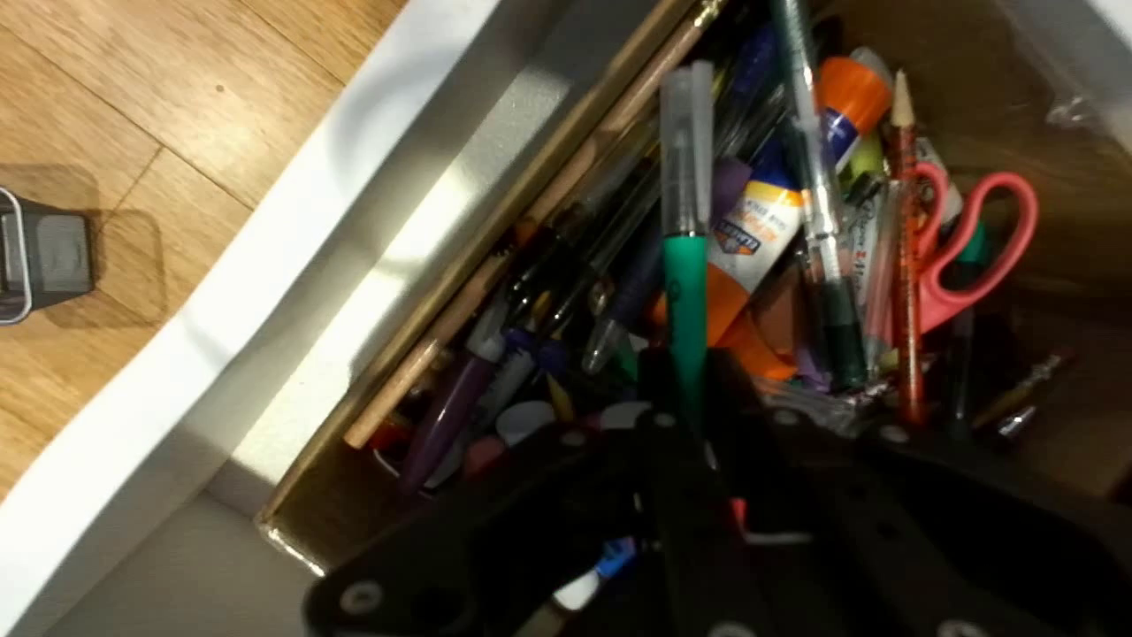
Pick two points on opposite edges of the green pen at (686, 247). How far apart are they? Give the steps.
Real span ~ 1.0 cm
Edges: (662, 247), (706, 247)
Span in pixels = 706 - 662 = 44 px
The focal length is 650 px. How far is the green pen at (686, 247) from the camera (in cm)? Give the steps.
Distance from the camera = focal length * real span / span in pixels = 650 * 1.0 / 44 = 14.8 cm
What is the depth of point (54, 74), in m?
0.543
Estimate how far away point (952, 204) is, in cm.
23.8
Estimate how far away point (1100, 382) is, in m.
0.216
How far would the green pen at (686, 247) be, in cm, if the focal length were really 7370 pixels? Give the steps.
Distance from the camera = focal length * real span / span in pixels = 7370 * 1.0 / 44 = 167.5 cm
